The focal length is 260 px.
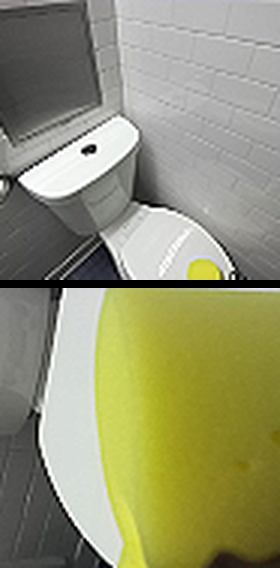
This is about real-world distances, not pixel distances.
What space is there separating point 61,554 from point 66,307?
0.86 m

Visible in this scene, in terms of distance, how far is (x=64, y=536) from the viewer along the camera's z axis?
91.0 centimetres

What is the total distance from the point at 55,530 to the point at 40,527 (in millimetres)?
58

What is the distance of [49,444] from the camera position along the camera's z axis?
369mm

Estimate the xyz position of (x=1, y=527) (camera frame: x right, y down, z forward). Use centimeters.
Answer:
(-40.9, 29.5, 76.6)

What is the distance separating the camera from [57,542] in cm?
90.7

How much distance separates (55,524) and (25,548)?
4.50 inches

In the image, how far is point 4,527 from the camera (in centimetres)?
77.1

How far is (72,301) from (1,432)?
307 mm

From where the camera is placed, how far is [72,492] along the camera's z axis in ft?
1.01

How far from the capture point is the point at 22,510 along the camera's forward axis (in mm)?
782

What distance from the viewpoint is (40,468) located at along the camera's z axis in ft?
2.51

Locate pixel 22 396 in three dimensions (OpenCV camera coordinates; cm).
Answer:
(-21.7, -5.8, 48.2)

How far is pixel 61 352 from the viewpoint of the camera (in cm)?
37.6

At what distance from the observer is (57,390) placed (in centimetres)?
37.5

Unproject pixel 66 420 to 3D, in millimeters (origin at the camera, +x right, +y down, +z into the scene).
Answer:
(-98, -10, 350)

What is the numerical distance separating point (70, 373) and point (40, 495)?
0.56m
